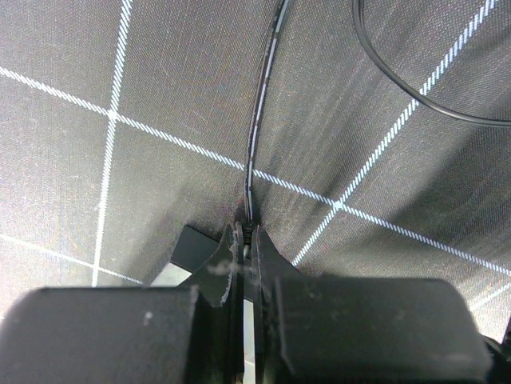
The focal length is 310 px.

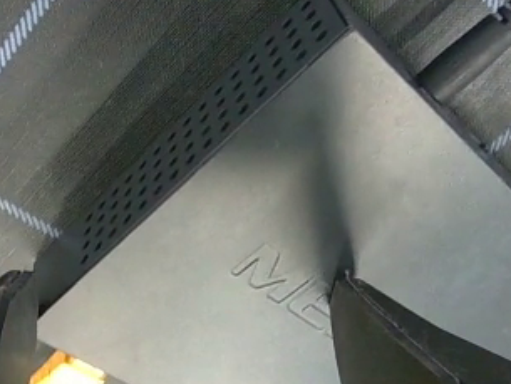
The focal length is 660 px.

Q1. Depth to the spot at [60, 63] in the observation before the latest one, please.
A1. 4.6 in.

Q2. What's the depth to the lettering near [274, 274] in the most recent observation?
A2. 5.8 in.

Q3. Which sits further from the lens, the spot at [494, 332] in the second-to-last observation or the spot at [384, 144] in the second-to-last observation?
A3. The spot at [494, 332] in the second-to-last observation.

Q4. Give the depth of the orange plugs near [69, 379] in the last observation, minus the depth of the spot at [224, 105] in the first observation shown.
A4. 2.1 in.

